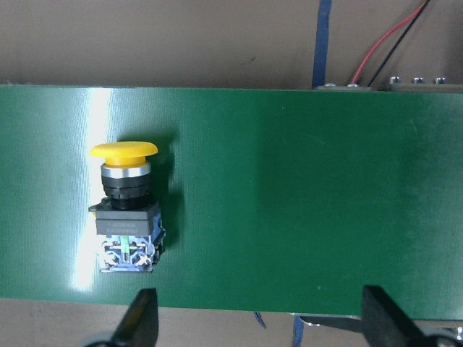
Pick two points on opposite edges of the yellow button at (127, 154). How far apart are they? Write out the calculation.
Physical size ≈ 3.5 cm
Edge pixels: (91, 154), (153, 154)
Size in the image = 153 − 91 = 62 px
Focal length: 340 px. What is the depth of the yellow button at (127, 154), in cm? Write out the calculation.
Distance from the camera = focal length × physical size / size in the image = 340 × 3.5 / 62 = 19.2 cm
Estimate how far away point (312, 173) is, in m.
0.219
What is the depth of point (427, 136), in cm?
21.2
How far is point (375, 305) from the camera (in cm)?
13.0
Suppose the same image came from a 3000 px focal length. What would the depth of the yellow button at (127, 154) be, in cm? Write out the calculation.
Distance from the camera = focal length × physical size / size in the image = 3000 × 3.5 / 62 = 169.4 cm
